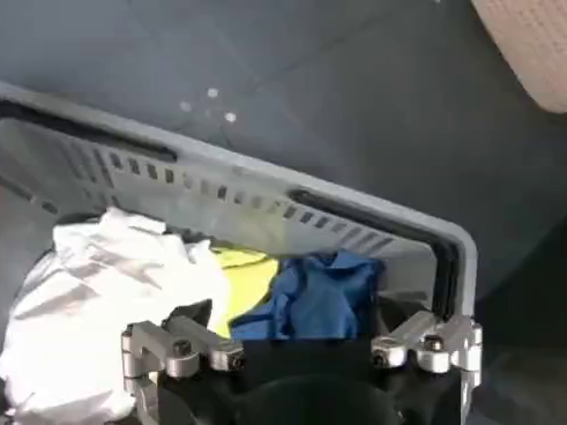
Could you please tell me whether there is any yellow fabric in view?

Yes, there is some yellow fabric in view.

Figure out the depth difference between the spot at (82,57) and the closer spot at (241,254)

11.8cm behind.

Which lies at the greater depth: the spot at (271,284) or the spot at (231,117)?

The spot at (231,117) is further.

Which of the spot at (335,255) and the spot at (432,258) is at the front, depth-wise?

Looks like the spot at (432,258).

From this vantage point, how far off is the laundry basket at (224,173)?

About 32.5cm.

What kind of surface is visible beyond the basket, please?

It is a dark grey floor with faint lines and a few small pale spots.

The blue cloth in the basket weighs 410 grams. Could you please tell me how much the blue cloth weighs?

The blue cloth weighs 410 grams.

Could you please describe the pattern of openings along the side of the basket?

Rows of small slots

